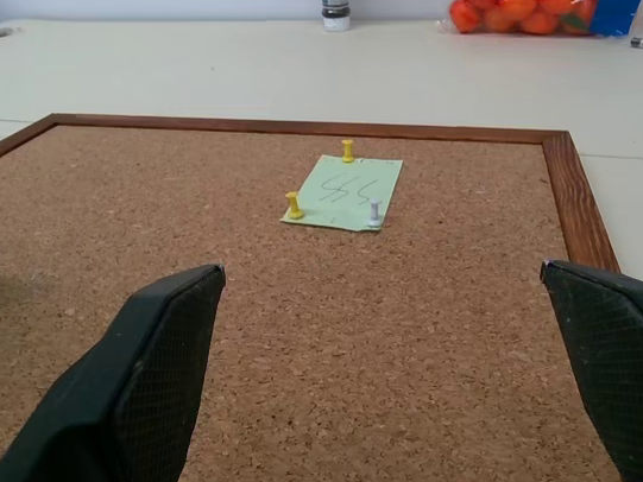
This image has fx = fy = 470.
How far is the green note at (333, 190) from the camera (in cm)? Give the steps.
True span ≈ 4.9 cm
Endpoints: (302, 187), (391, 197)
Span in pixels = √((391 - 302)² + (197 - 187)²) = 90 px
Distance = focal length × true span / span in pixels = 470 × 4.9 / 90 = 25.6 cm
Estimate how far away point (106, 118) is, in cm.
35.9
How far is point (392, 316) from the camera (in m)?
0.174
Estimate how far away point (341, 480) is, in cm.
12.6
